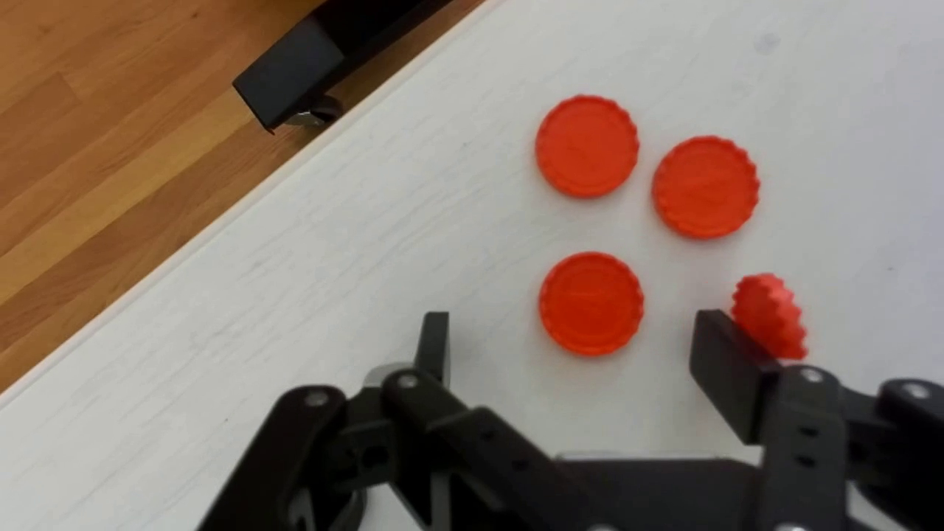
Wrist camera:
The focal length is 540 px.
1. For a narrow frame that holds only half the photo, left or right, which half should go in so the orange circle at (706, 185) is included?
right
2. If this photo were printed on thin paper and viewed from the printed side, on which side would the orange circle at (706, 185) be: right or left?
right
